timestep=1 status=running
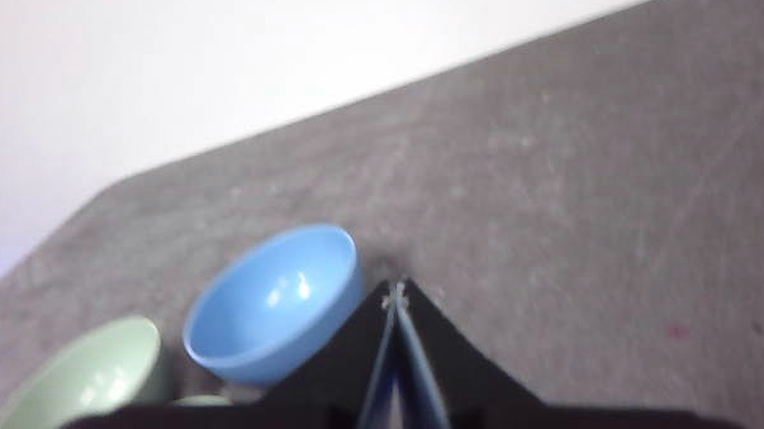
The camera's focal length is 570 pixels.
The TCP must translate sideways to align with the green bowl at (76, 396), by 25.7 cm to the left.
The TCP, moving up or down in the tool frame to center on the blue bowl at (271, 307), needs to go 18.8 cm down.
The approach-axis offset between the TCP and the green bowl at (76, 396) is 25.5 cm.
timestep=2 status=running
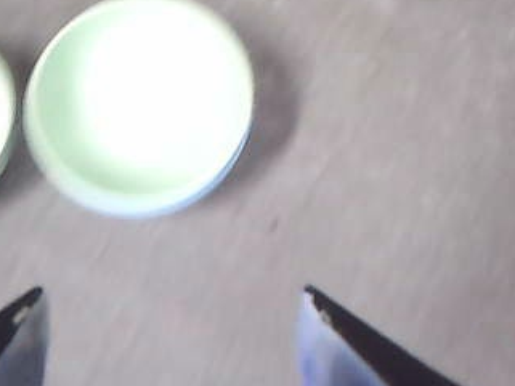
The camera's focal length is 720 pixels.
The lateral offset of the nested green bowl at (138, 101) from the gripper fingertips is 2.4 cm to the left.
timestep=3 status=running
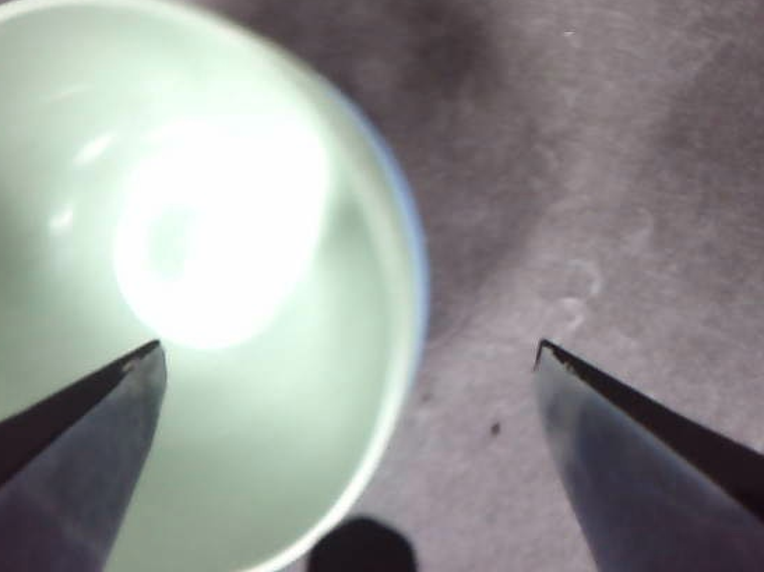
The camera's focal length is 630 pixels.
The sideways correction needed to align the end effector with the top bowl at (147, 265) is 7.0 cm to the left.
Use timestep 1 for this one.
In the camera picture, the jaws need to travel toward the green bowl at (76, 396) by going down.
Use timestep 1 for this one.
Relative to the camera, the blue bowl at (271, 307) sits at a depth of 46.3 cm.
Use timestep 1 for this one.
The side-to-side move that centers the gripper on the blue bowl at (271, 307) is 10.0 cm to the left.
